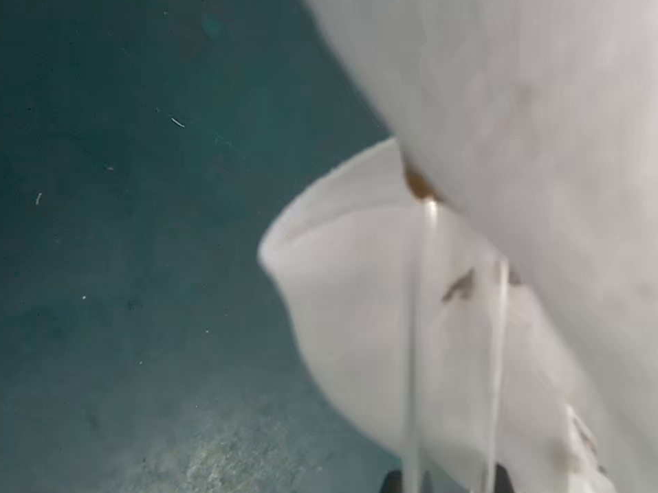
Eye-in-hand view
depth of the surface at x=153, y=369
From the lens, the surface at x=153, y=369 is about 0.232 m away.

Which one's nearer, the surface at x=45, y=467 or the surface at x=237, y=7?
Of the surface at x=45, y=467 and the surface at x=237, y=7, the lower depth value goes to the surface at x=45, y=467.

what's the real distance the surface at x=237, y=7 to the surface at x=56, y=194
As the crow flies, the surface at x=237, y=7 to the surface at x=56, y=194 is 0.154 m.

